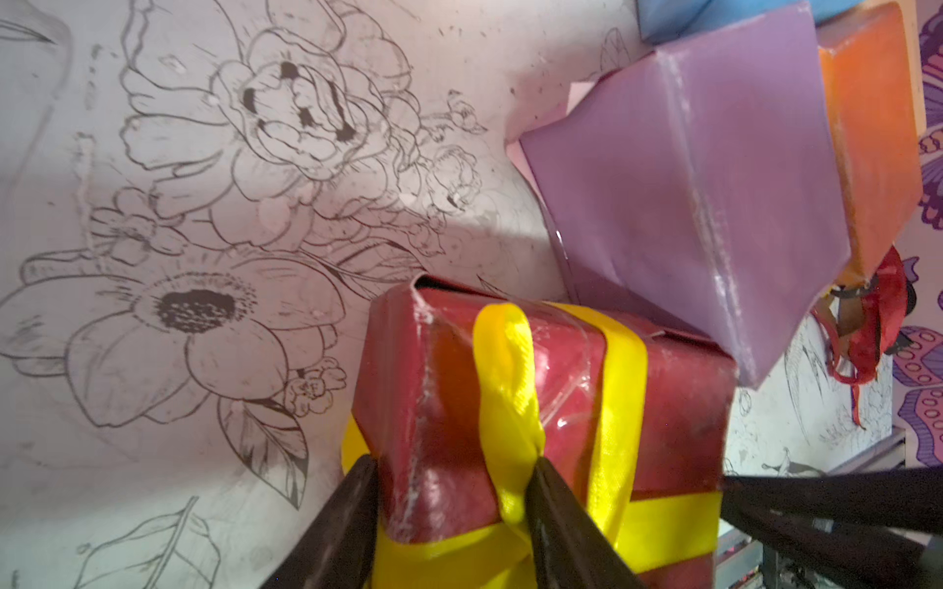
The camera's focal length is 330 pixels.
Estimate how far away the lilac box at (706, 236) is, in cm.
11.7
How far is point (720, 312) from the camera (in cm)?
12.8
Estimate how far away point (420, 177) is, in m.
0.16
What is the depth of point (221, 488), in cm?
12.4
